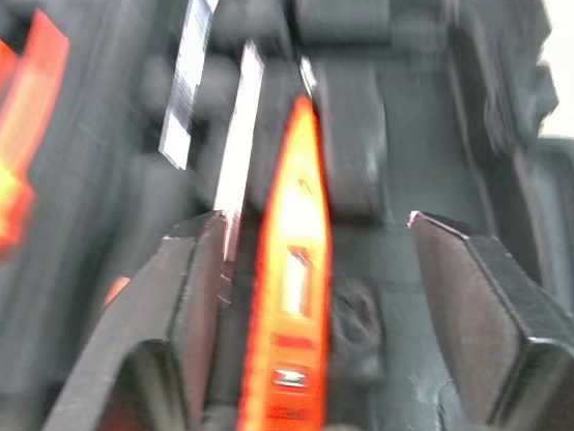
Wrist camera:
Question: Need the farther of the spot at (527, 91) and the spot at (195, 420) from the camera.
Answer: The spot at (527, 91).

Question: Need the farther of the spot at (90, 199) and the spot at (167, 0) from the camera.
Answer: The spot at (167, 0).

Question: Need the farther of the spot at (320, 421) and the spot at (116, 46) from the camera.
Answer: The spot at (116, 46).

Question: Tell me the distance from the viewpoint to the spot at (351, 384). Answer in centimetres.
Answer: 10 cm.

Question: Please compute the straight-line distance between the spot at (116, 46) and the spot at (167, 0). Answer in centimetres.
Answer: 3 cm.

